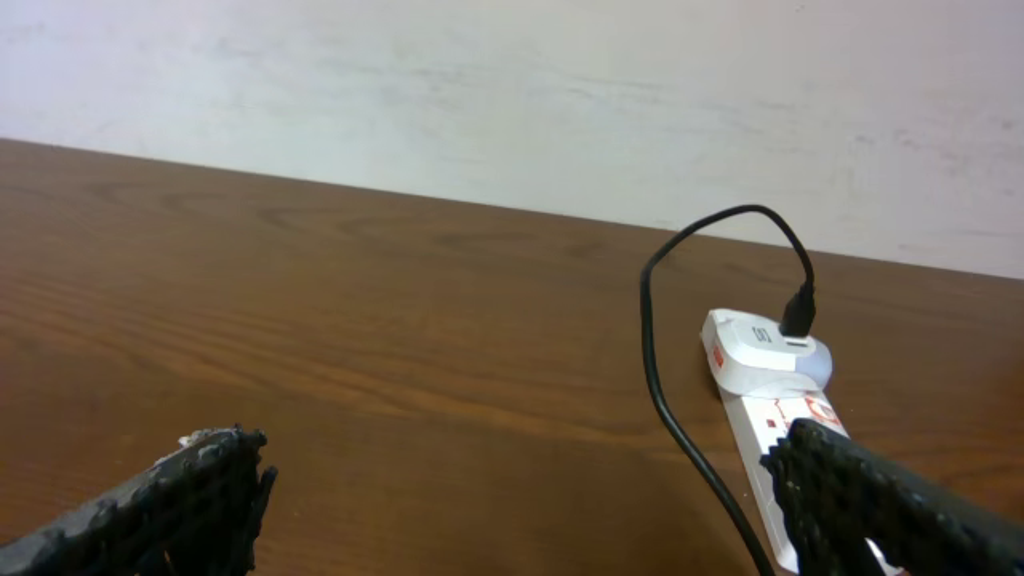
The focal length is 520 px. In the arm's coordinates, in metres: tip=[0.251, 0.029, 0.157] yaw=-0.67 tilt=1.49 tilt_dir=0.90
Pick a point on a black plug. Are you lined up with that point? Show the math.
Black plug: at (797, 317)
Going straight down, the gripper lands: below the image
Offset right in the image: about 0.193 m
Offset up in the image: about 0.219 m
Image right, in the arm's axes = (cos(yaw), sin(yaw)) = (cos(-0.67), sin(-0.67)) = (0.784, -0.621)
Image up, in the arm's axes = (-sin(yaw), cos(yaw)) = (0.621, 0.784)
Move = offset right * image right + offset up * image up = 0.193 * (0.784, -0.621) + 0.219 * (0.621, 0.784) = (0.287, 0.052) m
New position = tip + move = (0.251, 0.029) + (0.287, 0.052) = (0.538, 0.081) m
Distance to move = sqrt(0.287^2 + 0.052^2) = 0.292 m
Lined up (within 0.02 m)? 0.292 >= 0.02, so no
